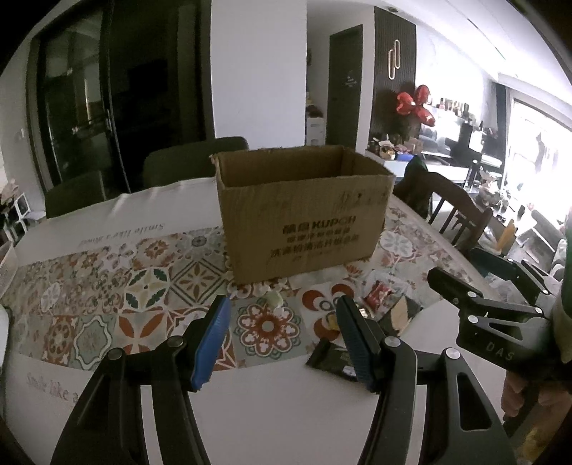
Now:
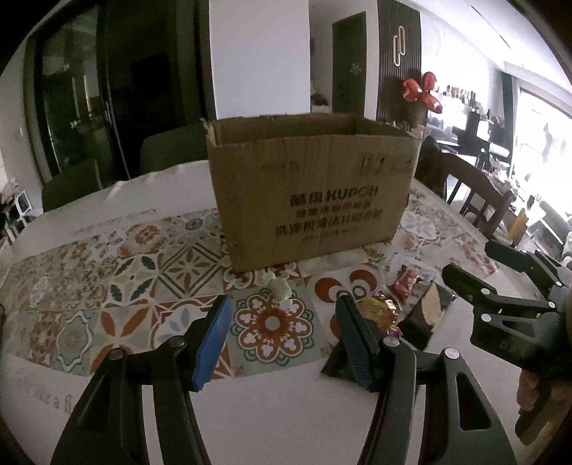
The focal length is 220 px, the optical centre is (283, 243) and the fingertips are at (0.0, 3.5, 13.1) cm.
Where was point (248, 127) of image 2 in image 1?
[248, 160]
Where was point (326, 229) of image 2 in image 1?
[312, 250]
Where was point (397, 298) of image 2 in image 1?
[369, 308]
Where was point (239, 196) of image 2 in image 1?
[242, 227]
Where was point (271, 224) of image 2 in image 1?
[267, 248]
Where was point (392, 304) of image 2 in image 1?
[365, 312]
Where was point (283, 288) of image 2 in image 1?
[276, 298]
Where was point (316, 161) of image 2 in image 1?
[304, 199]
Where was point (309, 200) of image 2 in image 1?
[298, 229]
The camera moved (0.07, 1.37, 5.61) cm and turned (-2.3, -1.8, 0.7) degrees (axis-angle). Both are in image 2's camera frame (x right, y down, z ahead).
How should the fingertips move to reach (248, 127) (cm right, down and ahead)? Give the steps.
Match in image 1: (248, 160)
Lens distortion: too large to triangulate
Depth by eye ≈ 27.4 cm
Right of the camera ≈ -4.8 cm
Down from the camera ≈ -16.1 cm
Offset = (right, down, depth) − fingertips = (-4.8, -16.1, 27.4) − (0.0, 3.5, 13.1) = (-4.8, -19.6, 14.3) cm
Would the fingertips close on that exact spot? no
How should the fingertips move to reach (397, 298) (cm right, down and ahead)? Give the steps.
Match in image 1: (369, 308)
Lens distortion: too large to triangulate
Depth by eye ≈ 20.5 cm
Right of the camera ≈ 12.0 cm
Down from the camera ≈ 5.8 cm
Offset = (right, down, depth) − fingertips = (12.0, 5.8, 20.5) − (0.0, 3.5, 13.1) = (12.0, 2.3, 7.4) cm
Would the fingertips close on that exact spot? no
